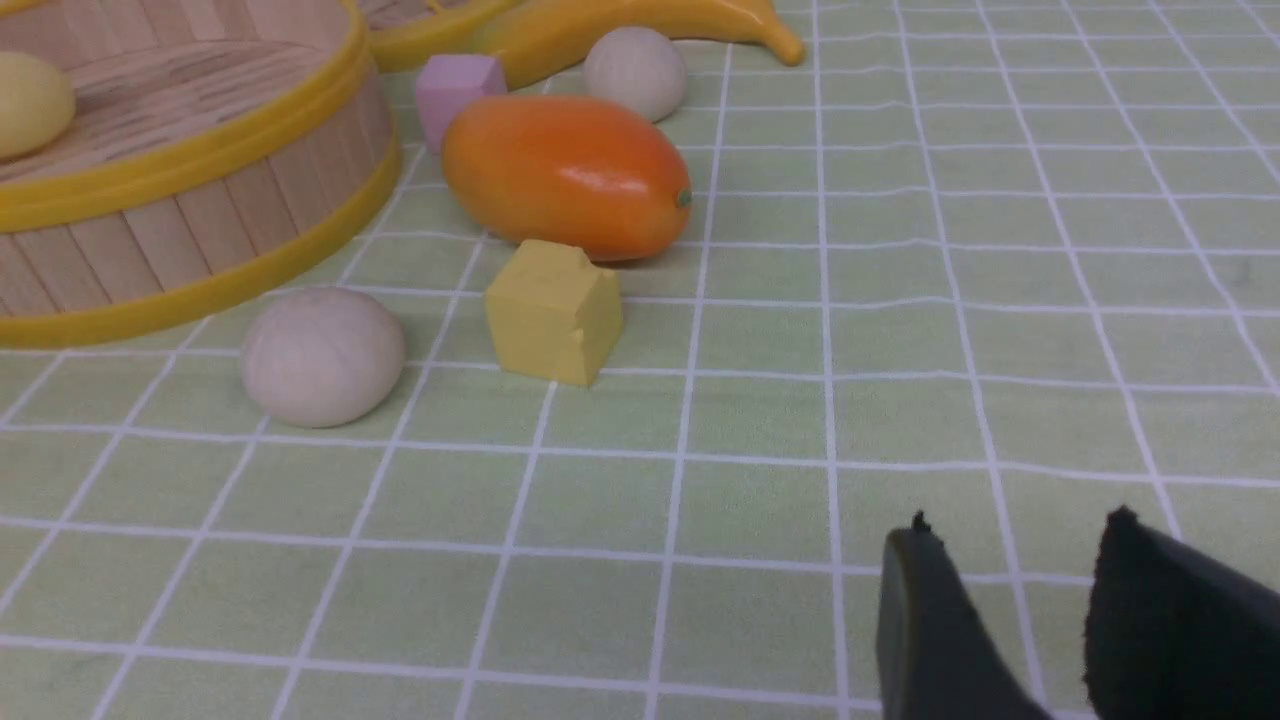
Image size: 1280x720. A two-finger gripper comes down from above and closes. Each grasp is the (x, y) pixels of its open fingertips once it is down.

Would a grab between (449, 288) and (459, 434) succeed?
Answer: No

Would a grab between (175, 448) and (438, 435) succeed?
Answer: No

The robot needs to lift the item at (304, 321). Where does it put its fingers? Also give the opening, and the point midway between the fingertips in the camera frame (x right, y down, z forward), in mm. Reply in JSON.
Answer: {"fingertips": [[210, 384], [454, 377]], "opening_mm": 87, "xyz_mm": [-114, 2, 317]}

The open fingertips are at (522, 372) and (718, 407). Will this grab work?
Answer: No

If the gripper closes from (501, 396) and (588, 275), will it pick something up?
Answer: Yes

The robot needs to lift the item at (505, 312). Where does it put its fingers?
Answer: [[449, 322], [686, 323]]

